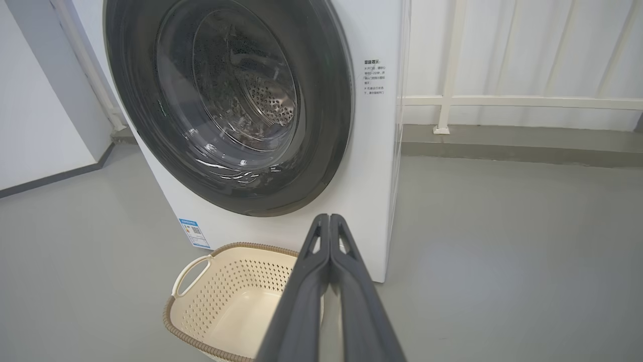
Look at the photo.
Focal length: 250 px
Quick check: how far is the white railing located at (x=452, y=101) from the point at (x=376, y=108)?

0.893m

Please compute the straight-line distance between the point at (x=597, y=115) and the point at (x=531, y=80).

0.357m

